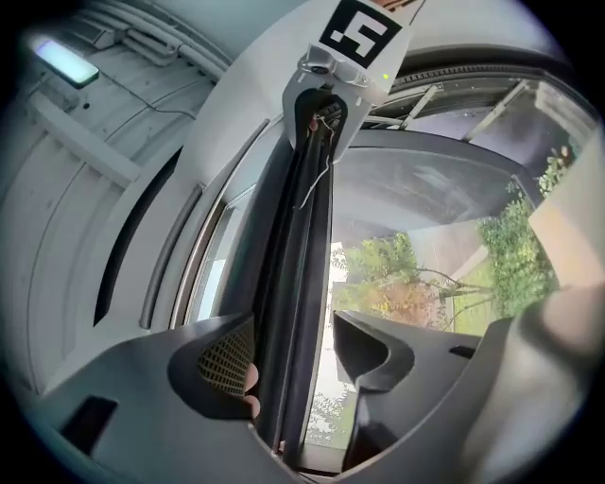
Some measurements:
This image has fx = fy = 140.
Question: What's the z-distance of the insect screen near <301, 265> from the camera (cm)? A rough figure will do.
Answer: It's about 15 cm away.

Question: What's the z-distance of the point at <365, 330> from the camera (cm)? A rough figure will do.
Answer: It's about 7 cm away.

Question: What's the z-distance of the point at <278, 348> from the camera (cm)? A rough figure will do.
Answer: It's about 11 cm away.

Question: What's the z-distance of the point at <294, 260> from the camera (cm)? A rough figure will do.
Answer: It's about 15 cm away.

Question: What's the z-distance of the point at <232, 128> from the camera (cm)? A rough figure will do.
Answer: It's about 40 cm away.

